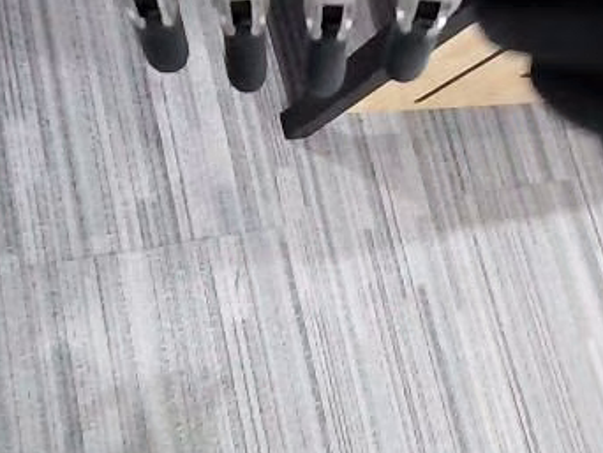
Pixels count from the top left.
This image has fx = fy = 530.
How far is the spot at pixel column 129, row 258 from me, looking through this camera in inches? 22.4
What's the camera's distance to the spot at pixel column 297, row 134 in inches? 27.2
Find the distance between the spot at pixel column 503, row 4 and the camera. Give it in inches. 2.5
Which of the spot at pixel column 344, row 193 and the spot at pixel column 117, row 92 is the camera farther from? spot at pixel column 344, row 193
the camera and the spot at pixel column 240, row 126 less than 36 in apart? Yes.
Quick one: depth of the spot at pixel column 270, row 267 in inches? 25.1
